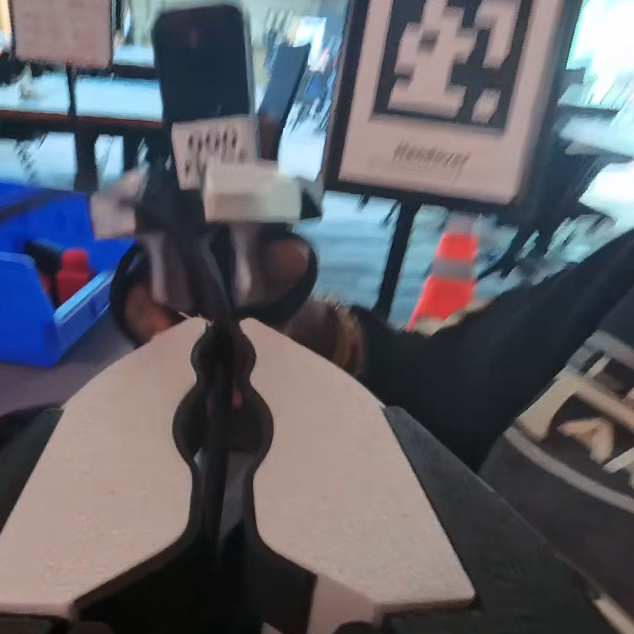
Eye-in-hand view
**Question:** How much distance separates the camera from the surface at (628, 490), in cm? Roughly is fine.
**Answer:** approx. 24 cm

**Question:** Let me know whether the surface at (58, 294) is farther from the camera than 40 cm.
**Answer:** yes

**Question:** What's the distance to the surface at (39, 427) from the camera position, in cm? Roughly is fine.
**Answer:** approx. 8 cm

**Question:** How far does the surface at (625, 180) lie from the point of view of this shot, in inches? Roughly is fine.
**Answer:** approx. 136 in

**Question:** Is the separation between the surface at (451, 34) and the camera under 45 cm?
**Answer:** no

